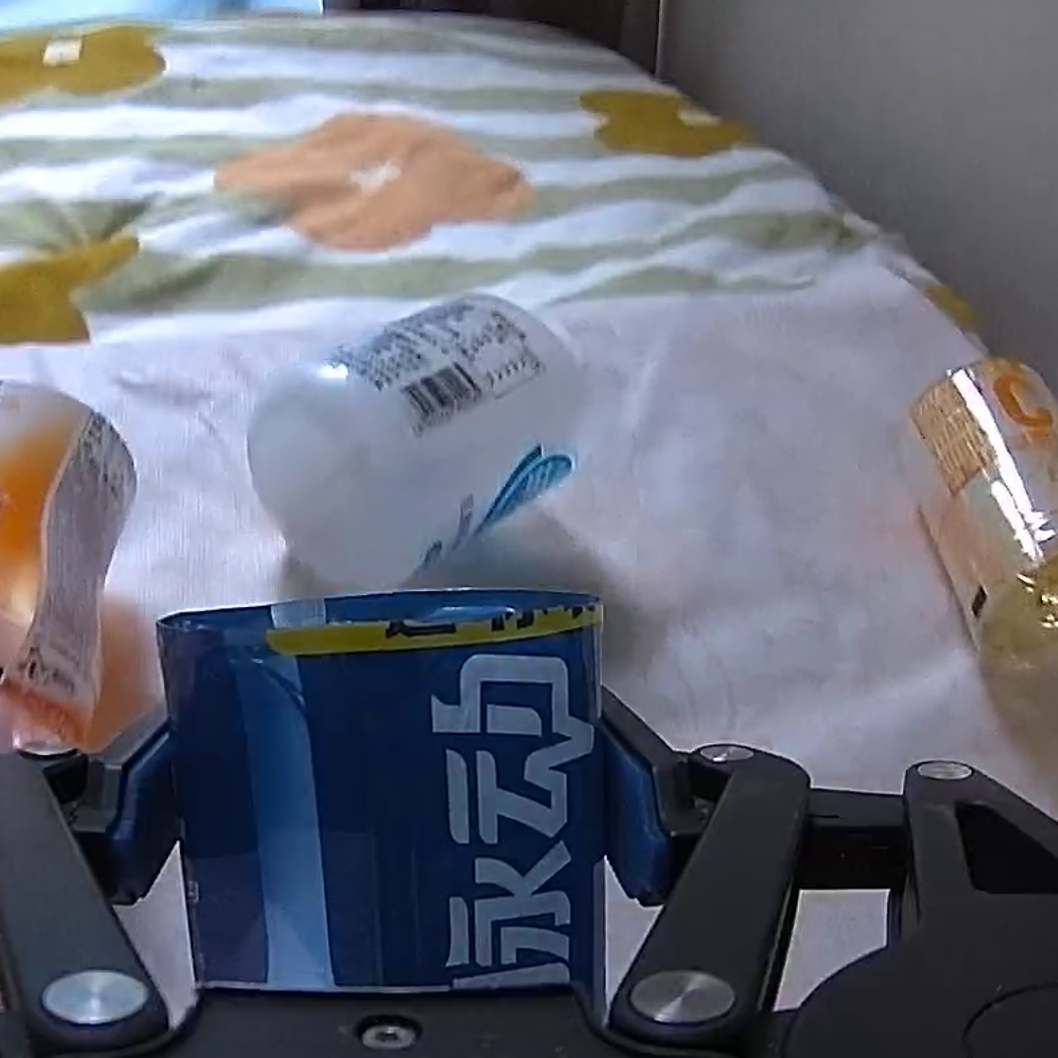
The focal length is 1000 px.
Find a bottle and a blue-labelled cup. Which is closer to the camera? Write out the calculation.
Bottle: pixel (383, 452), depth ≈ 22.4 cm
Blue-labelled cup: pixel (383, 766), depth ≈ 10.7 cm
Comparison: 10.7 < 22.4
Closer: blue-labelled cup
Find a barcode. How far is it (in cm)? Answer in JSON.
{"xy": [450, 386], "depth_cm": 23.8}
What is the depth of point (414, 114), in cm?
100.0
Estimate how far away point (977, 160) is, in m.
0.860
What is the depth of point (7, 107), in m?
0.966
